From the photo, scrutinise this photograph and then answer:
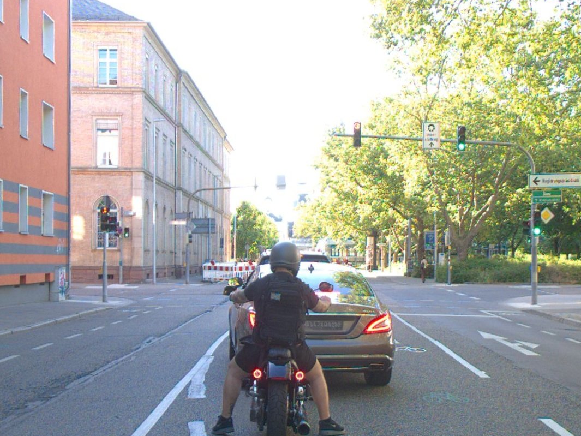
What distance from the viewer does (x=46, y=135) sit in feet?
98.0

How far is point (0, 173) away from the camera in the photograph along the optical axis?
80.4ft

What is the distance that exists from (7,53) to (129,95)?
23.6m

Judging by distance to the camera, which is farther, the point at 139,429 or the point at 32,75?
the point at 32,75

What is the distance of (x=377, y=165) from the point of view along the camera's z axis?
6967cm

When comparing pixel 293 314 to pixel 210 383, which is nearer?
pixel 293 314

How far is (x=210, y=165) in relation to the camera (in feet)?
263

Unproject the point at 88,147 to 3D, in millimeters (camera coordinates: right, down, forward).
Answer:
(-11031, -3685, 48753)

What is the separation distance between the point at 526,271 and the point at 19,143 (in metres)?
33.8

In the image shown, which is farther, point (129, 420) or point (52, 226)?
point (52, 226)

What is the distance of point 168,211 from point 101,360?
4433cm

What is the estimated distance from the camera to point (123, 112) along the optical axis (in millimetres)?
48770

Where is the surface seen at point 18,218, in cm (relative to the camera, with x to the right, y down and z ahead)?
(-793, 1, 2605)

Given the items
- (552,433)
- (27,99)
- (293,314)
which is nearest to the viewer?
(293,314)

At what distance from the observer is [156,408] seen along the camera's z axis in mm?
9121

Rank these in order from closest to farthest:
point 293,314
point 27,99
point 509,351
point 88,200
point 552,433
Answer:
point 293,314 → point 552,433 → point 509,351 → point 27,99 → point 88,200

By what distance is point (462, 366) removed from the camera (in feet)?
40.7

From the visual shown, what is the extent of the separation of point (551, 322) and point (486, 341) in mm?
6520

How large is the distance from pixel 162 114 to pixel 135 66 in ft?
22.1

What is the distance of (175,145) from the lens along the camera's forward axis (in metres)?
60.8

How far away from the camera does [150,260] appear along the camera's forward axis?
2014 inches

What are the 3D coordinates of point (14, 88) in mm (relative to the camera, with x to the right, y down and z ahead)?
(-7923, -3528, 25811)

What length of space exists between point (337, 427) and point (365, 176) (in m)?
70.4
